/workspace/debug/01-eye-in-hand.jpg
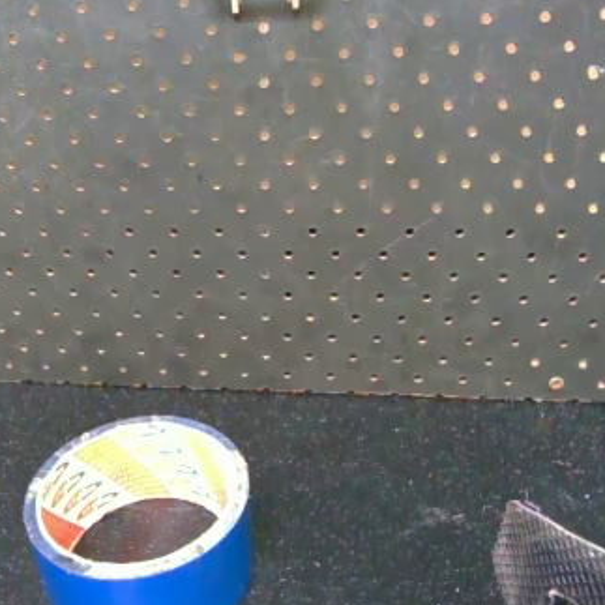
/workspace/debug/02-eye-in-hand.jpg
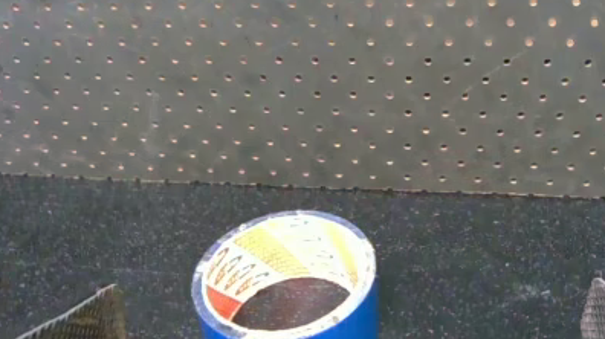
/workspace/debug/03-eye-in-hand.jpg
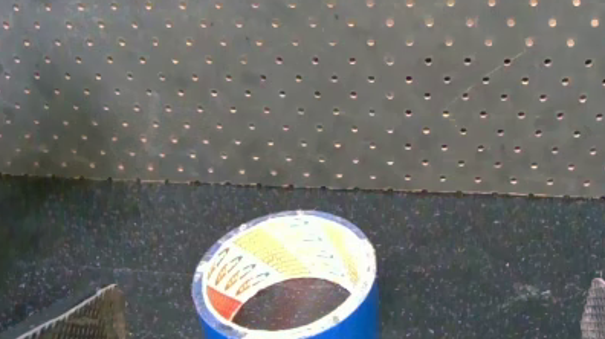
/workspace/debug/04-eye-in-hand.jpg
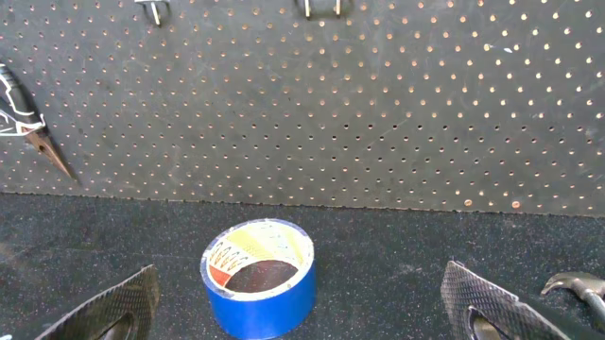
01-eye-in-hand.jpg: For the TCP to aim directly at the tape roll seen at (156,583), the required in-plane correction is 2.4 cm left and 11.6 cm down.
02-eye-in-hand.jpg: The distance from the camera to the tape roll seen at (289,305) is 29.2 cm.
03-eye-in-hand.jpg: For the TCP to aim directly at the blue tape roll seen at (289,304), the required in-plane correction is 4.1 cm left and 15.2 cm down.
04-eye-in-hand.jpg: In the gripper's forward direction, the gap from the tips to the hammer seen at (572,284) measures 11.2 cm.
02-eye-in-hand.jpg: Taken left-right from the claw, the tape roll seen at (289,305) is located 4.1 cm left.
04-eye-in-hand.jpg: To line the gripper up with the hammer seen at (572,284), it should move 22.3 cm right and 12.9 cm down.
